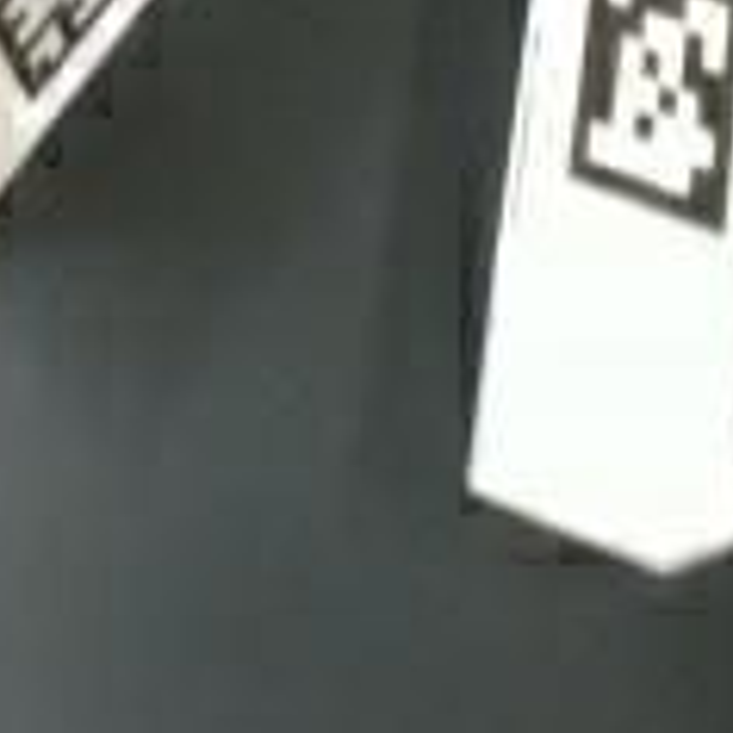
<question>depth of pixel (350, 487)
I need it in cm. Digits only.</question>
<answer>15.3</answer>
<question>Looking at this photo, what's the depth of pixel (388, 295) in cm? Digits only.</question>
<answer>15.6</answer>
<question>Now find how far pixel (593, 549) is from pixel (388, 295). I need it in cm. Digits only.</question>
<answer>3.8</answer>
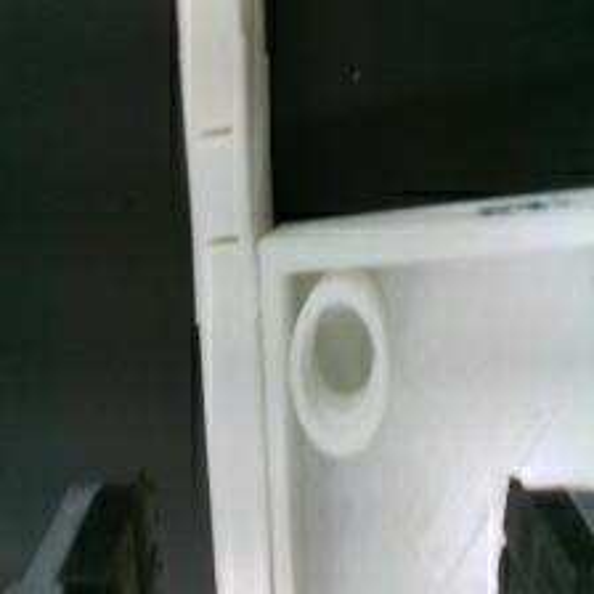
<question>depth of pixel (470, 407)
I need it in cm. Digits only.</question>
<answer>15.7</answer>
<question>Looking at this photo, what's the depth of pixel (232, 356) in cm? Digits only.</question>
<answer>14.5</answer>
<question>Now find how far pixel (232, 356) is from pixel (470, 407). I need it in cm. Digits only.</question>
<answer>8.9</answer>
